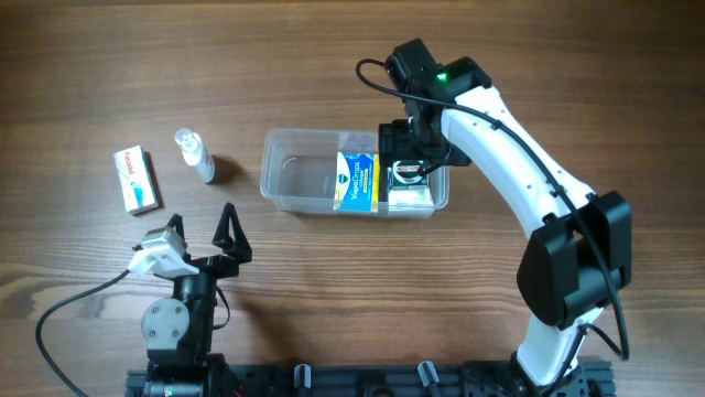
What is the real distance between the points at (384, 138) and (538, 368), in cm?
38.5
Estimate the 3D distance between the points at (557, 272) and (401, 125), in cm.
36.4
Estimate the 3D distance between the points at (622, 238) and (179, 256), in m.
0.542
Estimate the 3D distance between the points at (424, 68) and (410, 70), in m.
0.018
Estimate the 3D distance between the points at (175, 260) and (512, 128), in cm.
47.2
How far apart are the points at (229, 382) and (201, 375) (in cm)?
9.7
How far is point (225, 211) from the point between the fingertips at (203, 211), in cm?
5.5
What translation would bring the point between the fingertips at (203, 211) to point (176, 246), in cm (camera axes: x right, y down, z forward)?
-4.4, 5.4, 1.3
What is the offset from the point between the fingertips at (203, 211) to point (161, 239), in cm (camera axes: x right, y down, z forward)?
-5.4, 4.1, -2.3
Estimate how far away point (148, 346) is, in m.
0.577
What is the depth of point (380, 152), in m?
0.771
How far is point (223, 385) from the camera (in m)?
0.695
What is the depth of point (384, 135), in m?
0.772
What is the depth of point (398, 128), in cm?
75.3
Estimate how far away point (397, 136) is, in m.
0.750
